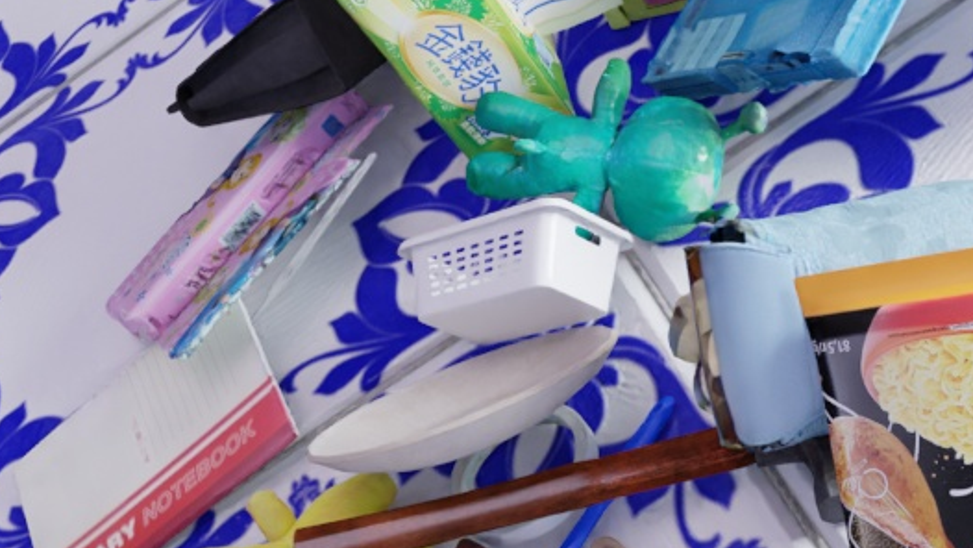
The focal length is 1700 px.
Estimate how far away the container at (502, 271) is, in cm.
100.9
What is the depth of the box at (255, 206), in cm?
115.7
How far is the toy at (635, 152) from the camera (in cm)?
102.6
